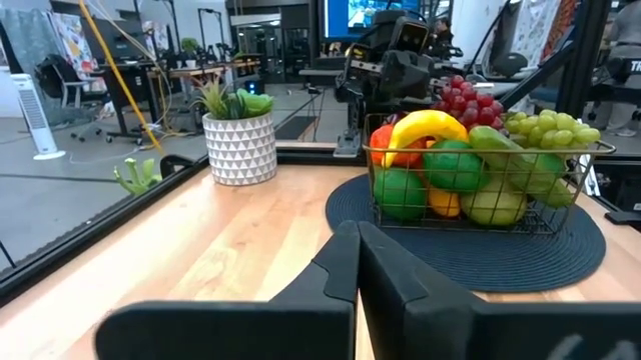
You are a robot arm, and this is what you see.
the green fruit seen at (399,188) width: 6.8 cm
